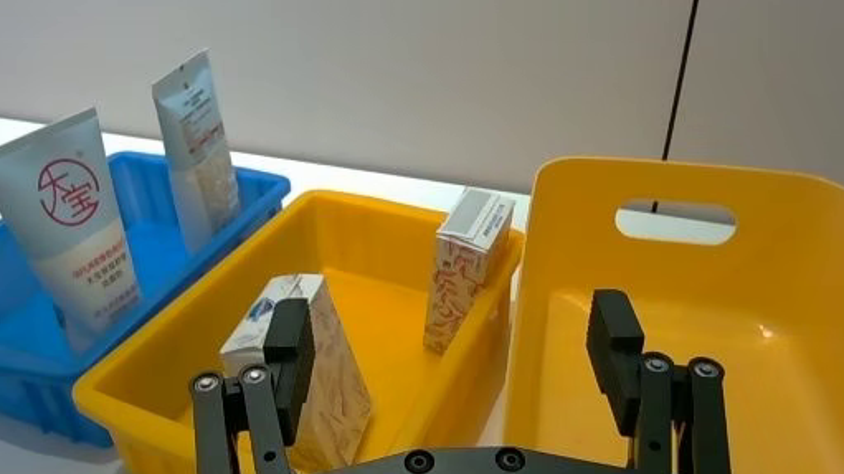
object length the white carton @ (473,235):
10 centimeters
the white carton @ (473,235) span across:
3 centimeters
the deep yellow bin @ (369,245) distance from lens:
51 centimeters
